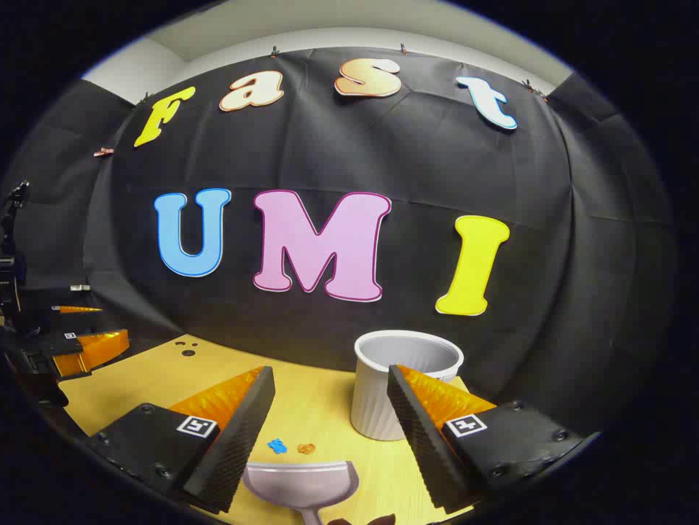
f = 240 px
- camera range to point 376,301 (centimetres): 61.3
- point 200,149 depth from viewpoint (centimetres): 58.3
- point 266,324 camera depth (centimetres): 67.8
